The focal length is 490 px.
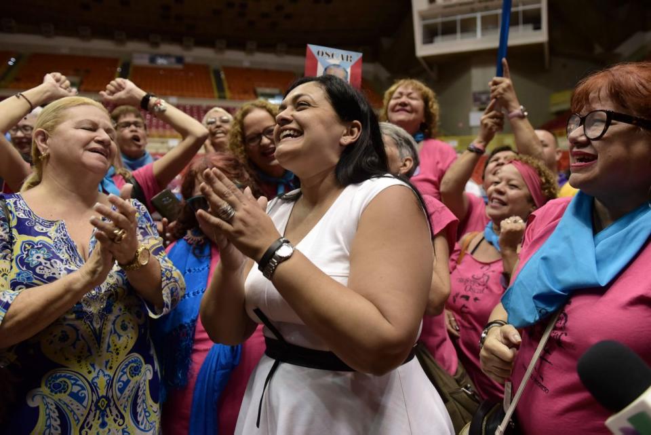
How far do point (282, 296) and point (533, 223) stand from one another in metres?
0.79

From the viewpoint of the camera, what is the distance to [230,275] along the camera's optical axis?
122 centimetres

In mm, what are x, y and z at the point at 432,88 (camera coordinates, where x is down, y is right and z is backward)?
(-3362, 2804, -12852)

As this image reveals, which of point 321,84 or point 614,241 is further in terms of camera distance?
point 321,84

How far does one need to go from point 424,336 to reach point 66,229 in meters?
1.27

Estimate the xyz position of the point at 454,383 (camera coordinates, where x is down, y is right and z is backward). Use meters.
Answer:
(0.53, 0.42, -1.58)

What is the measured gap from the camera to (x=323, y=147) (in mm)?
1228

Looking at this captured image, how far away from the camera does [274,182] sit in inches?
95.6

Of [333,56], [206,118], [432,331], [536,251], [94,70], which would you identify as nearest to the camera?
[536,251]

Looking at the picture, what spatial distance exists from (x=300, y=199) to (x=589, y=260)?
29.0 inches

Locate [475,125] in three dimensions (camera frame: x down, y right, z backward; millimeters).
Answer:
(-2155, 3535, -11594)

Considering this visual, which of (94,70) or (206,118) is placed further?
(94,70)

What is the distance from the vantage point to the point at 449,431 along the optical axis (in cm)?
118

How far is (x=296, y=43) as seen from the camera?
47.7ft

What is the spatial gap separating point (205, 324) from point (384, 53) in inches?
561

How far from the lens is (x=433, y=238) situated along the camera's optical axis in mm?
1661

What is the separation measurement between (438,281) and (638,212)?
68 cm

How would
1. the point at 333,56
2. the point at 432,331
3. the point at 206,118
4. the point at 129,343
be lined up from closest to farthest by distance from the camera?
the point at 129,343 < the point at 432,331 < the point at 333,56 < the point at 206,118

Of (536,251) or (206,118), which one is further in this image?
(206,118)

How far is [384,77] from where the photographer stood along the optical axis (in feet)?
48.3

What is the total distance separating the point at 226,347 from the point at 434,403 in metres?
0.81

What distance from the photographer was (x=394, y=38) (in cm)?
1416

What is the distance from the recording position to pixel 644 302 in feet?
3.11
